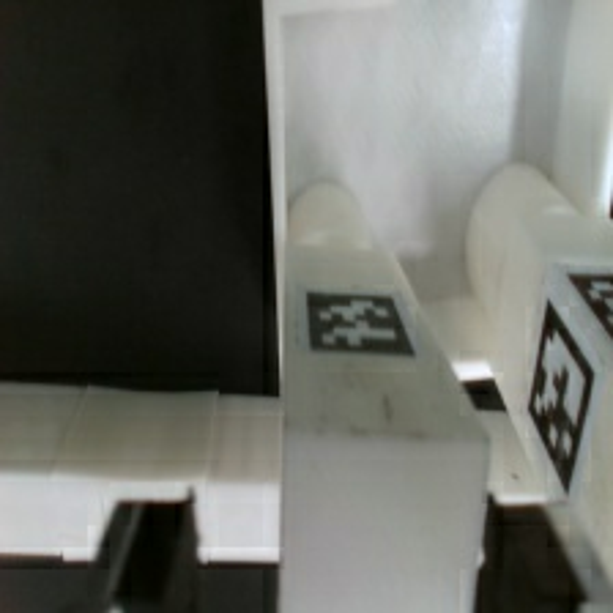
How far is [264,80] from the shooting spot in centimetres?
14.4

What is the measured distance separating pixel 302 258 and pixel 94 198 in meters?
0.084

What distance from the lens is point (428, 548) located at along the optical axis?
2.61 inches

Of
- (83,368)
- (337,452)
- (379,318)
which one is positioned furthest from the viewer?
(83,368)

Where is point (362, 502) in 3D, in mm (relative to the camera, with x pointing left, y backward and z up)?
(-8, -64, -17)

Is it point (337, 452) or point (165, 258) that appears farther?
point (165, 258)

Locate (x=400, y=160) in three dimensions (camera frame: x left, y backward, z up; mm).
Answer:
(-31, -151, 28)

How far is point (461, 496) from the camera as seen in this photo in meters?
0.065

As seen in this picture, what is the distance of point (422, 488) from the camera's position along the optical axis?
6.4 centimetres

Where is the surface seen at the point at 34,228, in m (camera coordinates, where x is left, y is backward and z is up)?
(0.097, -0.153, 0.014)

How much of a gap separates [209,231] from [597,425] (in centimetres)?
12.1

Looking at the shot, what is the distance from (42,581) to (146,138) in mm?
130

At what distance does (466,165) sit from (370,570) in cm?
10.9

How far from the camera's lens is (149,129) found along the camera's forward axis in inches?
5.76

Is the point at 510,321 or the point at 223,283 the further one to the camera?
the point at 223,283

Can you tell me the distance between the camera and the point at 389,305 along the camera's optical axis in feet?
0.317

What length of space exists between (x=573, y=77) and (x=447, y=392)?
0.114m

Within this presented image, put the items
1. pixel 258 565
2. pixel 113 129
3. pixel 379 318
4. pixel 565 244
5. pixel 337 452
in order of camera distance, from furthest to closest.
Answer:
pixel 258 565
pixel 113 129
pixel 565 244
pixel 379 318
pixel 337 452

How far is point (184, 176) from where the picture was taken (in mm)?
151

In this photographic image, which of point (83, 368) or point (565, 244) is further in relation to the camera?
point (83, 368)

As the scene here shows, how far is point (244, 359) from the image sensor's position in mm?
170

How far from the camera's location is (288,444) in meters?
0.062

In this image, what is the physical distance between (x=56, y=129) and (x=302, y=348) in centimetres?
11.2
